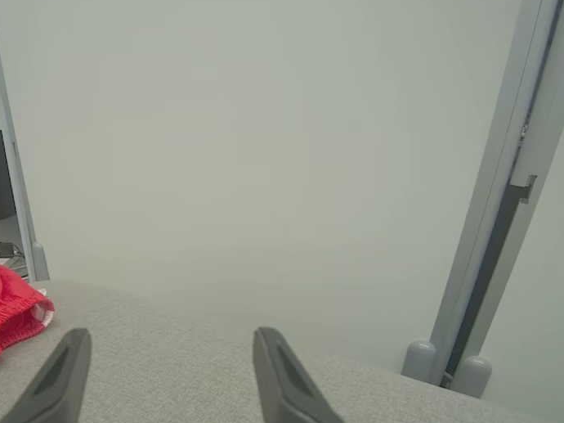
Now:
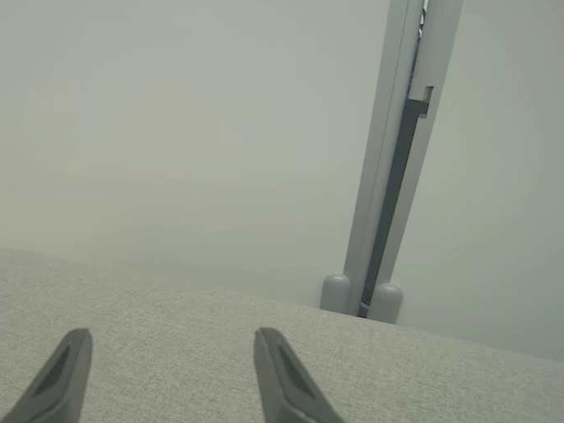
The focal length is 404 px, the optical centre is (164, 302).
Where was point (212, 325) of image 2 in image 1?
[326, 389]
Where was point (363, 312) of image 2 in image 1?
[445, 382]
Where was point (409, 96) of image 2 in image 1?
[510, 182]
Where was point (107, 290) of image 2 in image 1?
[218, 344]
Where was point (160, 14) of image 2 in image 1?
[269, 92]
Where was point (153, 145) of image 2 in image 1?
[247, 204]
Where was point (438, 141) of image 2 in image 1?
[539, 225]
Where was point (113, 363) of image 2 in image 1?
[240, 417]
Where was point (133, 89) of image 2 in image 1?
[234, 154]
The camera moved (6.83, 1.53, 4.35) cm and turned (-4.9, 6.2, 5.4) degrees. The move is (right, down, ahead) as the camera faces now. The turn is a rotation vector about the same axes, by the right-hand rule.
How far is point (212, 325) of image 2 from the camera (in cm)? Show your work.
Same point in image 1: (326, 389)
Lens distortion: small
Without the rotation = (326, 389) rotated by (4.9, -6.2, -5.4) degrees = (281, 338)
Shift in x = 281 - 212 = 69 px
Pixels from centre = 281 - 164 = 117 px
Depth = (focal length × move right - pixels from centre × move ahead) / shift = (404 × 6.83 - 117 × 4.35) / 69 = (2759.32 - 508.95) / 69 = 2250.37 / 69 = 32.6 cm
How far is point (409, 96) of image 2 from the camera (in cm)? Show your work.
Same point in image 1: (510, 182)
Lens distortion: too large to triangulate
Depth ≈ 48.3 cm
